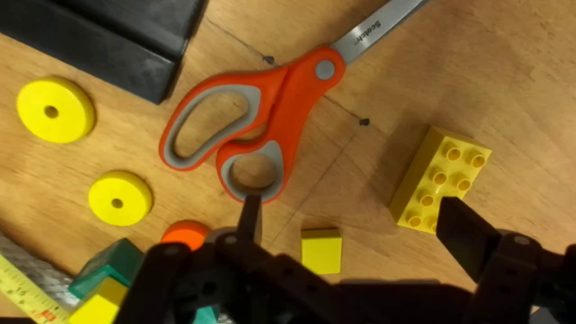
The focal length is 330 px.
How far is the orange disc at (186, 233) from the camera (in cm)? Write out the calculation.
Actual size: about 2.6 cm
Edges: (167, 229), (204, 238)
Size in the image = sqrt((204 - 167)^2 + (238 - 229)^2) = 38 px
Distance = focal length * actual size / size in the image = 330 * 2.6 / 38 = 22.6 cm
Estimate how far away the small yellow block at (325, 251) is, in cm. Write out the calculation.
Actual size: about 2.8 cm
Edges: (301, 251), (341, 251)
Size in the image = 341 - 301 = 40 px
Distance = focal length * actual size / size in the image = 330 * 2.8 / 40 = 23.1 cm
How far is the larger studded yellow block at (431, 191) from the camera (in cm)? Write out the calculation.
Actual size: about 6.4 cm
Edges: (411, 228), (463, 136)
Size in the image = sqrt((463 - 411)^2 + (228 - 136)^2) = 106 px
Distance = focal length * actual size / size in the image = 330 * 6.4 / 106 = 19.9 cm
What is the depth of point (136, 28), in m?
0.169
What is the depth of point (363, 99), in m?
0.197
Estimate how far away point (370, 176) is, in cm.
22.0
